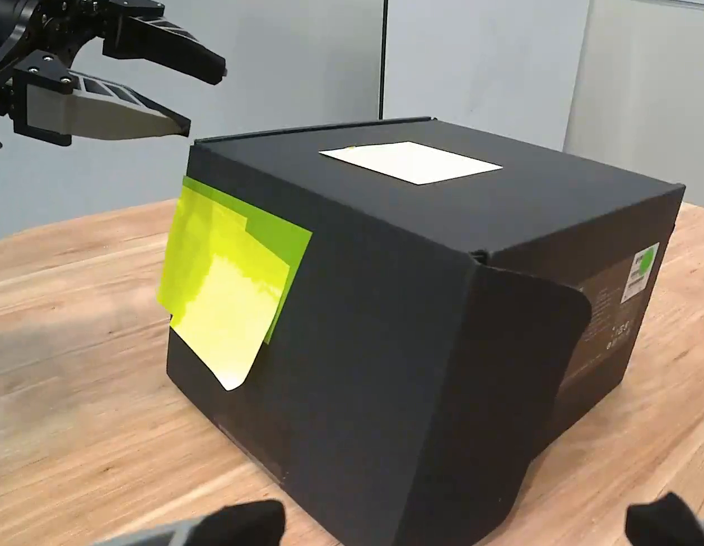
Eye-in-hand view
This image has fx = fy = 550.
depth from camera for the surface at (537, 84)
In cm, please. ~254.3 centimetres
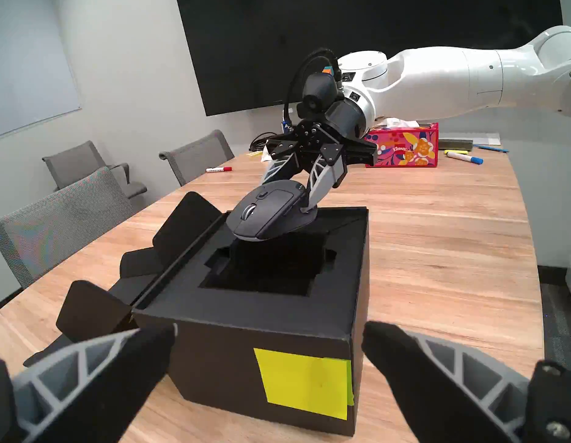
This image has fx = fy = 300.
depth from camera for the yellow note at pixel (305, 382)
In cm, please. ~23.6 centimetres
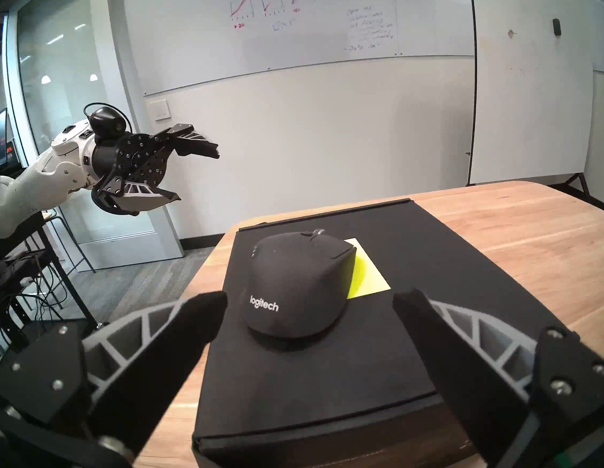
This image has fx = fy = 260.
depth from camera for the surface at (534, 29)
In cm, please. ~117.8 centimetres
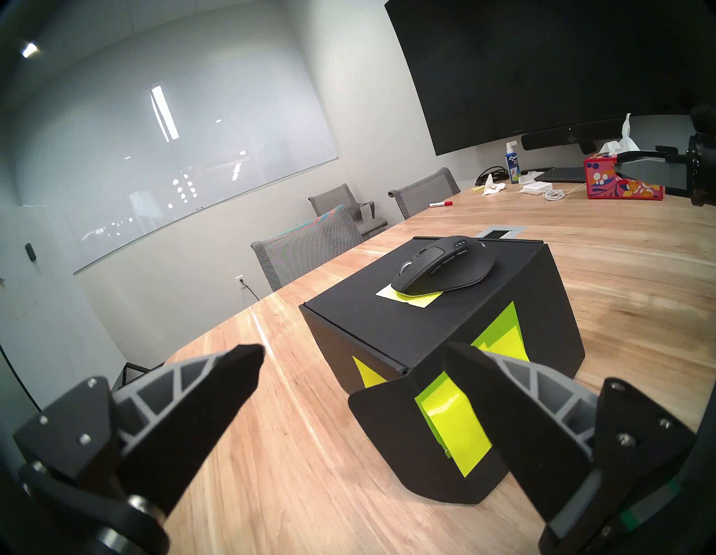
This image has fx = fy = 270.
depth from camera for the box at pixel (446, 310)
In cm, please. ~23.4 centimetres
